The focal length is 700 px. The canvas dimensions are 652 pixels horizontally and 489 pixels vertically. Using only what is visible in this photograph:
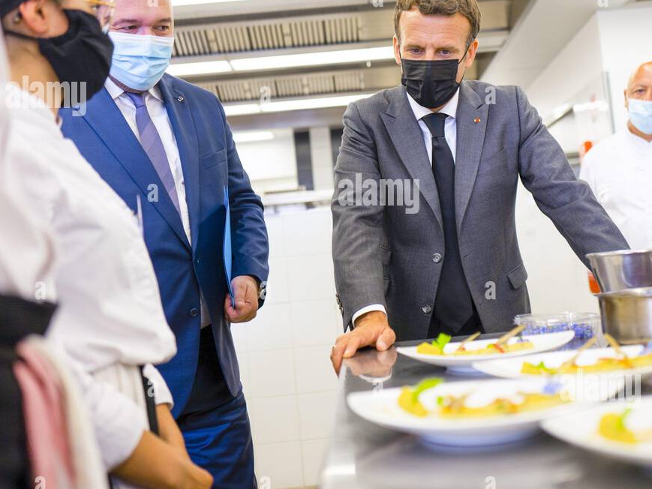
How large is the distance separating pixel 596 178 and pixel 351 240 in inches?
89.1

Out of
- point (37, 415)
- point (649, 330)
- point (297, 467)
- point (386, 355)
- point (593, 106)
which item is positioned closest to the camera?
point (37, 415)

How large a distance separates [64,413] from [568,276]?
3684mm

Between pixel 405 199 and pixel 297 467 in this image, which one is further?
pixel 297 467

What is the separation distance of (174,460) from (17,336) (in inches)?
12.2

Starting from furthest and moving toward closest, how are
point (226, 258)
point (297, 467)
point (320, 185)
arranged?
point (320, 185), point (297, 467), point (226, 258)

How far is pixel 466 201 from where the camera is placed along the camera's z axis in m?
1.73

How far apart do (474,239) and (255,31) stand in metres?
3.63

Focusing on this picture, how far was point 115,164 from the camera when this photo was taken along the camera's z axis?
4.83 feet

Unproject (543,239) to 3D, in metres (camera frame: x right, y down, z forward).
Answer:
(1.32, -0.03, 4.16)

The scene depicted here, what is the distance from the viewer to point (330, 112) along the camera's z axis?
8198 millimetres

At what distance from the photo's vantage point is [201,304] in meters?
1.59

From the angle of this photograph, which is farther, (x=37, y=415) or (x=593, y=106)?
(x=593, y=106)

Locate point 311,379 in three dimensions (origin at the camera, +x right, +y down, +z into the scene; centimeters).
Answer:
(-7, 67, 354)

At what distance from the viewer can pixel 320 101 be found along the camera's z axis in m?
7.26

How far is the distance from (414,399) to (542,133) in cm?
122

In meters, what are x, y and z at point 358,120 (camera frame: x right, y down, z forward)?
(0.09, -0.33, 1.85)

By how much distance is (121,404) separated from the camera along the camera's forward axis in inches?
31.5

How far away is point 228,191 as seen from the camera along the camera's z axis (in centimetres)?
193

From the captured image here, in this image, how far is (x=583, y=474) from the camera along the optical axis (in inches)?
22.6

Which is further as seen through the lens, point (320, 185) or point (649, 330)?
point (320, 185)

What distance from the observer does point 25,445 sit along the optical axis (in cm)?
63

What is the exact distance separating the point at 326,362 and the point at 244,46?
8.99ft
